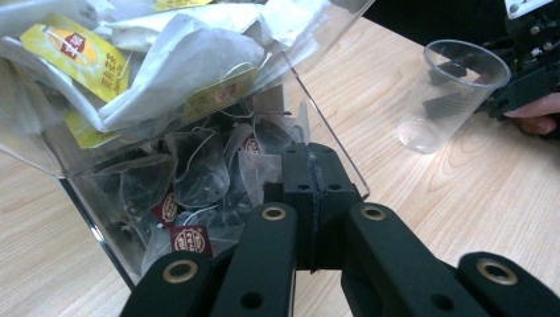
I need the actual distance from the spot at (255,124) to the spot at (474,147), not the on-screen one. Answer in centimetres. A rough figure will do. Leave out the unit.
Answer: 26
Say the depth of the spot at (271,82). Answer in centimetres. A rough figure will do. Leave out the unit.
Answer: 13
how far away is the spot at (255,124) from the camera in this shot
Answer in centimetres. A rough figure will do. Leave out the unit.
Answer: 18
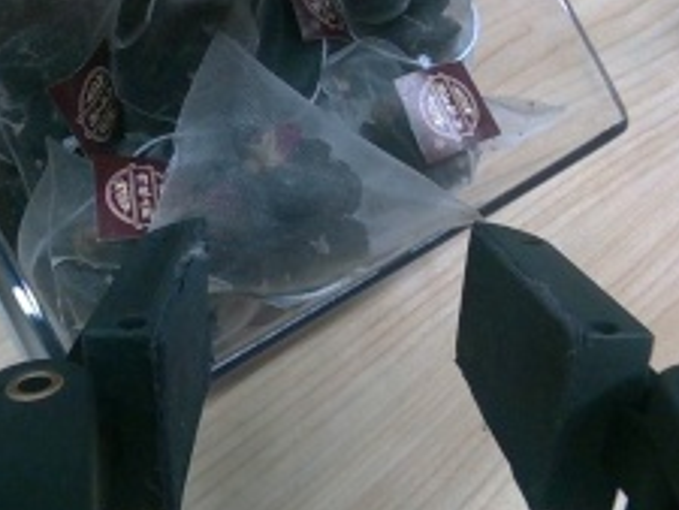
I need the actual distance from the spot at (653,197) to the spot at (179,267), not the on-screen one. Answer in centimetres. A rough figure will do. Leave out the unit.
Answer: 21
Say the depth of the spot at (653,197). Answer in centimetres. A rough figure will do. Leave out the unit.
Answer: 25
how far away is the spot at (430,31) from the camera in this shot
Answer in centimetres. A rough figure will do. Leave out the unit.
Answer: 15
